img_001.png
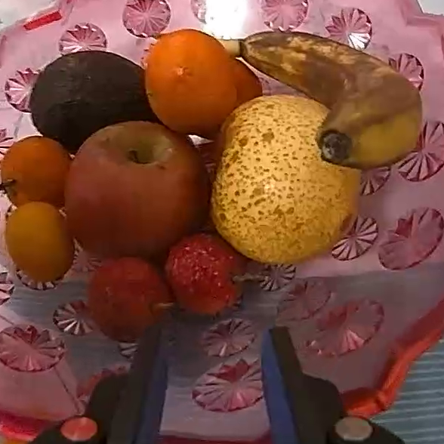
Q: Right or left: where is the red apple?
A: left
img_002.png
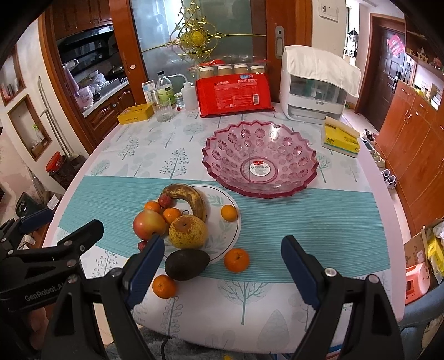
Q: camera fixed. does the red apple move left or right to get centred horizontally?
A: right
